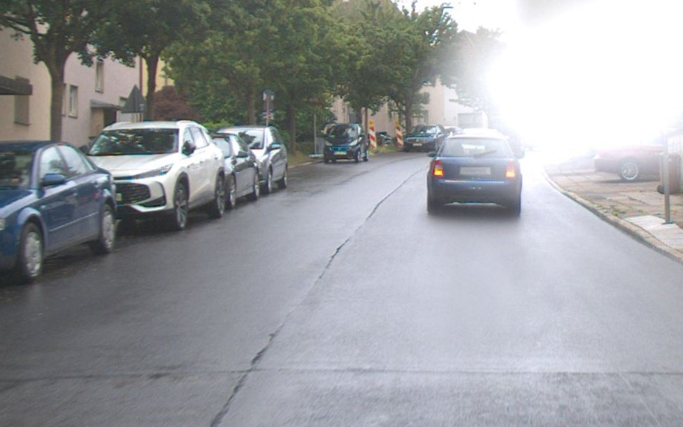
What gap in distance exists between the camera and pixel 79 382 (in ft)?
24.5

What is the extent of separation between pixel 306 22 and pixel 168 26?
1628 centimetres

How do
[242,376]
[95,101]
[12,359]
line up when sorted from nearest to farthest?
[242,376] → [12,359] → [95,101]

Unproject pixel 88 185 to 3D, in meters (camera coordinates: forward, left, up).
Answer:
(14.85, 3.05, 0.33)

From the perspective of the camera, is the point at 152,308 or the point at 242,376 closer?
the point at 242,376

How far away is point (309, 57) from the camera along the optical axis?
1887 inches

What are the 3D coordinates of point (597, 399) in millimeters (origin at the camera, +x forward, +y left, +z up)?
(6747, -1452, -1007)

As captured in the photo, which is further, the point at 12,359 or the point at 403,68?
the point at 403,68

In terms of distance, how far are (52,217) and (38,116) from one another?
19.9m

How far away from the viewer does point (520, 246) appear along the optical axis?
1556 cm

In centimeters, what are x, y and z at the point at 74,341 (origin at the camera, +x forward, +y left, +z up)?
(904, 193, -87)

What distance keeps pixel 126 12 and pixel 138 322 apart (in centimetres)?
1657

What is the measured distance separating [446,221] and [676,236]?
473cm

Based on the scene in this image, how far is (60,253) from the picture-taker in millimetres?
13949

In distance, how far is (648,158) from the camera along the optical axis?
105 ft

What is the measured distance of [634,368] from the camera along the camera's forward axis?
7550 mm

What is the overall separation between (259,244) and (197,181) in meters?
4.10

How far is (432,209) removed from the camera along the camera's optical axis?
21.2m

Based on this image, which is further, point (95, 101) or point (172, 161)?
point (95, 101)

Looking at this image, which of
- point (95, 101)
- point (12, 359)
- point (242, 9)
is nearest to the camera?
point (12, 359)

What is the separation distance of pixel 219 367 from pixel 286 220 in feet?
42.6

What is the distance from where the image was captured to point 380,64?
6365 cm

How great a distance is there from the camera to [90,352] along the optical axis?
8.62 m
